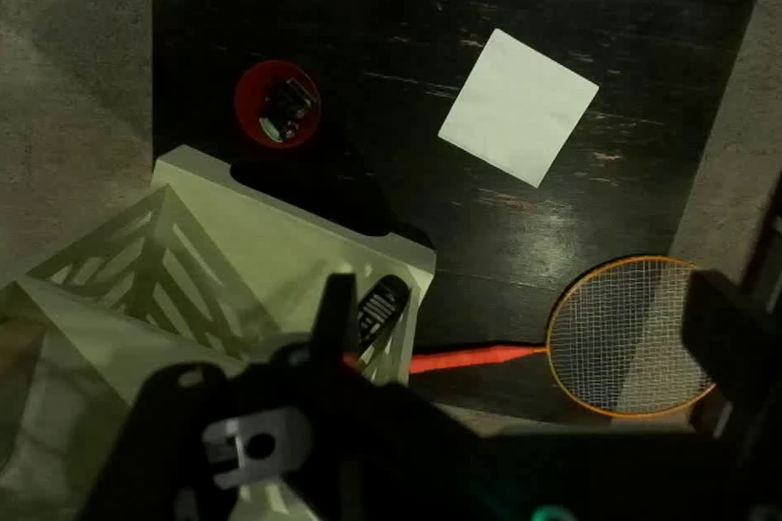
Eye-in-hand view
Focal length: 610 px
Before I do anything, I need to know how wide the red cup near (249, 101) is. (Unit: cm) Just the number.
12.4
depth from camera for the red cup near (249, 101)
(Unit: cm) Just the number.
86.6
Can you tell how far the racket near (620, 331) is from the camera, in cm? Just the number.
97.9
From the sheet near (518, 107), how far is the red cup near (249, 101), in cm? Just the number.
38.1
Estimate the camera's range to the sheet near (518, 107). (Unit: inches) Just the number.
34.0
